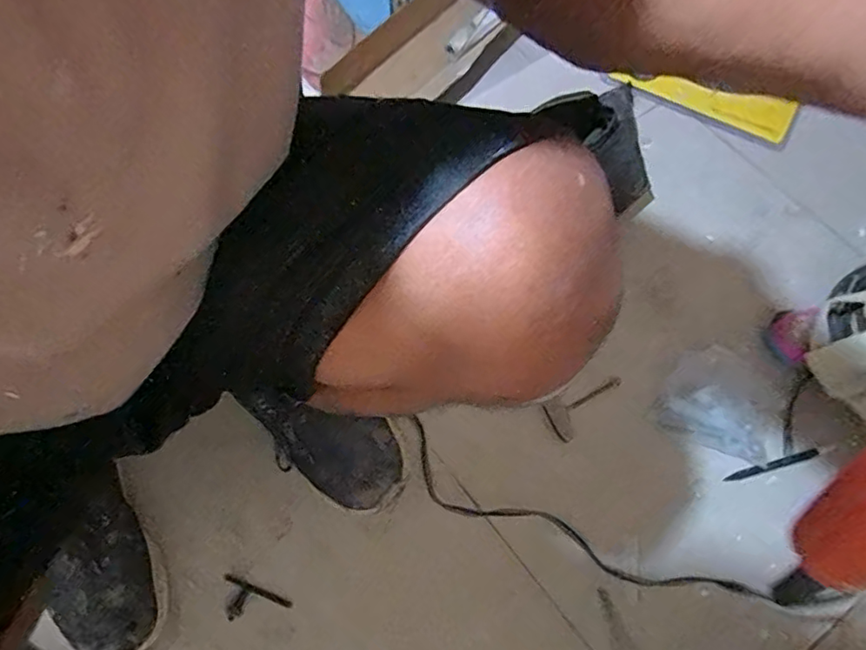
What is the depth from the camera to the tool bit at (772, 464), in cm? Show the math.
Edge pixels: (723, 480), (819, 451)
Real size parallel to the image plane ≈ 11.3 cm
Apparent size = sqrt((819 - 723)^2 + (480 - 451)^2) = 100 px
Focal length ≈ 560 px
Depth = focal length * real size / apparent size = 560 * 11.3 / 100 = 63.3 cm
